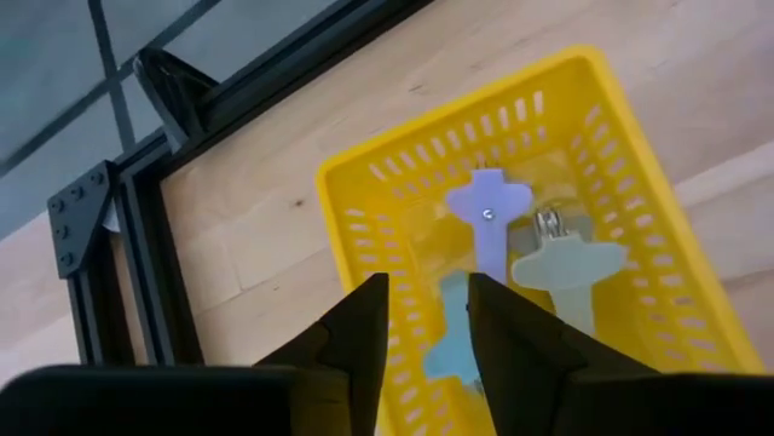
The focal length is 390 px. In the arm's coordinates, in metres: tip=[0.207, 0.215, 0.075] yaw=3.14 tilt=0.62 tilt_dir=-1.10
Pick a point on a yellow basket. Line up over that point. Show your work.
Yellow basket: at (544, 126)
Spot straight below the gripper: (460, 294)
Gap right in the image: about 0.039 m
Gap up in the image: about 0.069 m
Image right, in the arm's axes = (cos(yaw), sin(yaw)) = (cos(3.14), sin(3.14)) = (-1.000, 0.002)
Image up, in the arm's axes = (-sin(yaw), cos(yaw)) = (-0.002, -1.000)
Move = gap right * image right + gap up * image up = 0.039 * (-1.000, 0.002) + 0.069 * (-0.002, -1.000) = (-0.039, -0.069) m
New position = tip + move = (0.207, 0.215) + (-0.039, -0.069) = (0.168, 0.146) m
Distance to move = sqrt((-0.039)^2 + (-0.069)^2) = 0.079 m
Already lined up (within 0.02 m)? 0.079 >= 0.02, so no
